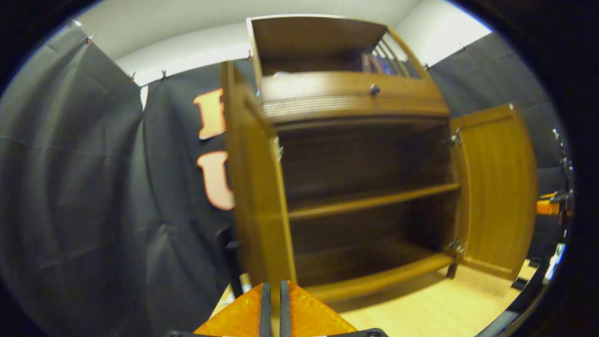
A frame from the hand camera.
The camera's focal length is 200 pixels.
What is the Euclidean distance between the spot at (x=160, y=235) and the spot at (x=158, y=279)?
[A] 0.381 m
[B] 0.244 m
[B] 0.244 m
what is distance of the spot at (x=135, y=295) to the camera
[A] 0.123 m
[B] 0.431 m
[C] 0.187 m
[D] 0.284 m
[B] 0.431 m
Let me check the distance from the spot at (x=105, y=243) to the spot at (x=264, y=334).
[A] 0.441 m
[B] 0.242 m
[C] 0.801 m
[C] 0.801 m
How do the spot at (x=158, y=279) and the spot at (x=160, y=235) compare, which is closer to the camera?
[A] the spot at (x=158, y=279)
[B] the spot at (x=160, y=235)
[A] the spot at (x=158, y=279)
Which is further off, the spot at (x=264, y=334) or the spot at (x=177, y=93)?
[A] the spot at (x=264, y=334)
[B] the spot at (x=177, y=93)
[B] the spot at (x=177, y=93)
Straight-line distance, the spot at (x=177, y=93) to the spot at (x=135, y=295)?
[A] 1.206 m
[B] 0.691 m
[A] 1.206 m
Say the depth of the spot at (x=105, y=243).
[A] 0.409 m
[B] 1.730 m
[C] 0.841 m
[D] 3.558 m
[A] 0.409 m
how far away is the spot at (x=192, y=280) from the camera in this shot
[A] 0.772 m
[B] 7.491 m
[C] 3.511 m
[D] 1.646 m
[A] 0.772 m
